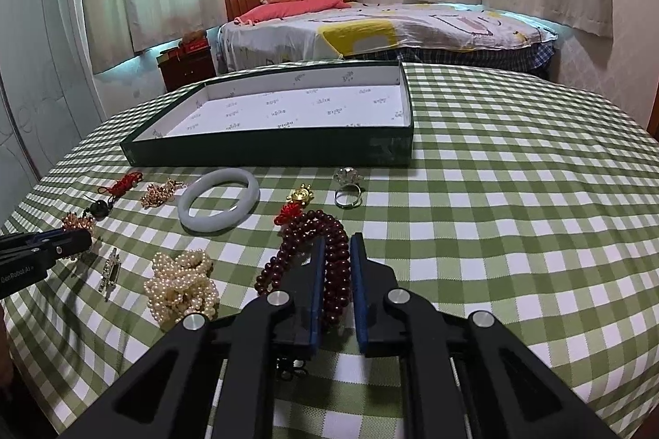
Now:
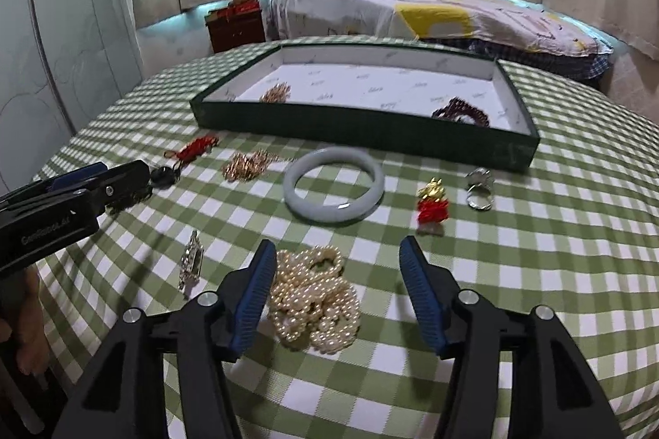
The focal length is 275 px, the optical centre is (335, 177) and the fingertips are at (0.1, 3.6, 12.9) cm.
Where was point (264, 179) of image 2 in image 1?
[170, 203]
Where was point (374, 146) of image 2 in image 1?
[263, 163]
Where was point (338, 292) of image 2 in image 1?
[199, 285]
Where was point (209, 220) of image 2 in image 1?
[127, 240]
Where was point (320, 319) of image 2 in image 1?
[186, 308]
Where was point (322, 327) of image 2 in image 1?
[187, 314]
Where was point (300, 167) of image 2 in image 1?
[193, 190]
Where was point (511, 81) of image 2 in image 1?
[408, 80]
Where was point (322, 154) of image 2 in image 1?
[211, 176]
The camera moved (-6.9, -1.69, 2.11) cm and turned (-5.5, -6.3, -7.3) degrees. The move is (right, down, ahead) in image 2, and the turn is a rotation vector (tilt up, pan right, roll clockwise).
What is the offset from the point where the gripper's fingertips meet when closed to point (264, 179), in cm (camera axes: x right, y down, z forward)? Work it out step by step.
Same point in image 1: (170, 203)
Lens distortion: too large to triangulate
Depth by eye ≈ 20.6 cm
Right of the camera = (x − centre x) × depth / focal length = (264 − 335) × 20.6 / 275 = -5.3 cm
Down from the camera = (y − centre y) × depth / focal length = (179 − 177) × 20.6 / 275 = 0.1 cm
Offset = (right, down, depth) − fingertips = (-5.3, 0.1, 20.6) − (0.1, 3.6, 12.9) = (-5.4, -3.5, 7.7) cm
Between the fingers? no
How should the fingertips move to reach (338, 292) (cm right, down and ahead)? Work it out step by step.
Same point in image 1: (199, 285)
Lens distortion: too large to triangulate
Depth by eye ≈ 12.4 cm
Right of the camera ≈ 0.1 cm
Down from the camera ≈ 5.5 cm
Offset = (right, down, depth) − fingertips = (0.1, 5.5, 12.4) − (0.1, 3.6, 12.9) = (0.0, 1.9, -0.5) cm
Between the fingers? maybe
